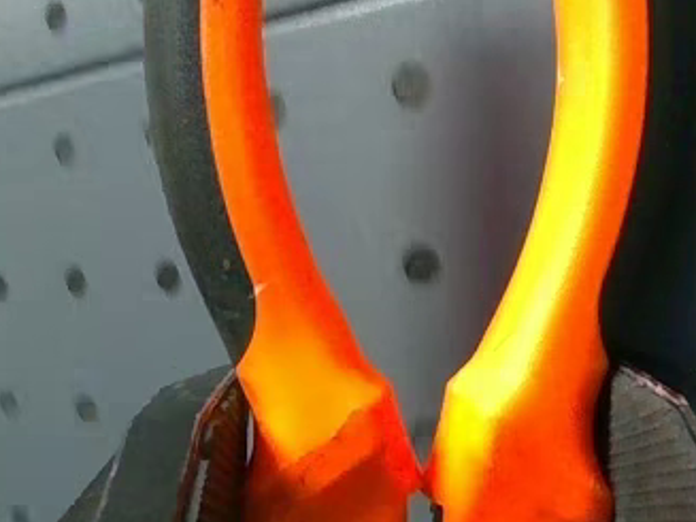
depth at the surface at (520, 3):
4.1 in
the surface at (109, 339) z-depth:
6.0 in
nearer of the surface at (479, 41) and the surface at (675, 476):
The surface at (675, 476)
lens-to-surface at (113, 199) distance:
5.9 in
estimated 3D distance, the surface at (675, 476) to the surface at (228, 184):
1.9 in
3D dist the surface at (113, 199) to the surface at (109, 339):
1.0 in
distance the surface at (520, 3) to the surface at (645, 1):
0.8 in
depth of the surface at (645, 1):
3.5 in
